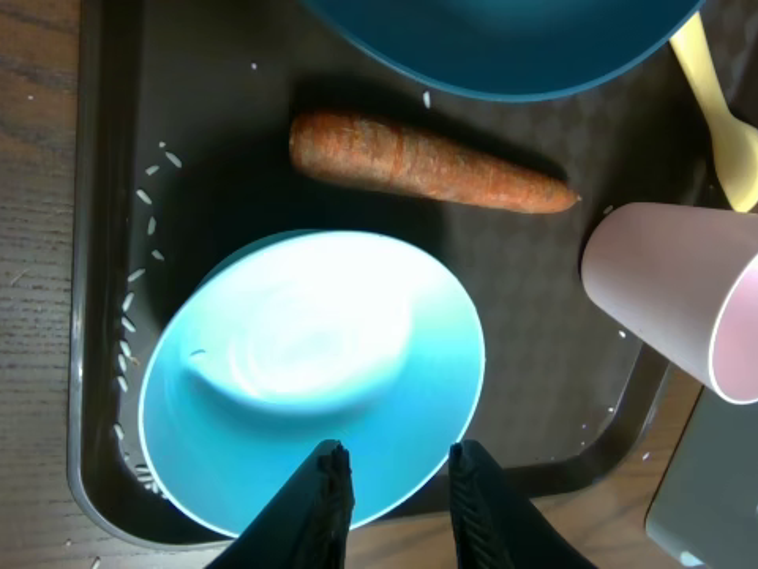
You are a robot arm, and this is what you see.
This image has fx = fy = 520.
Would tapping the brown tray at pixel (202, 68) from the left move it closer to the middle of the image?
yes
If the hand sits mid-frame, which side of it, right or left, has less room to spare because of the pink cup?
right
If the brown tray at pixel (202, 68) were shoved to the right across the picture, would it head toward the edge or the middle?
the middle
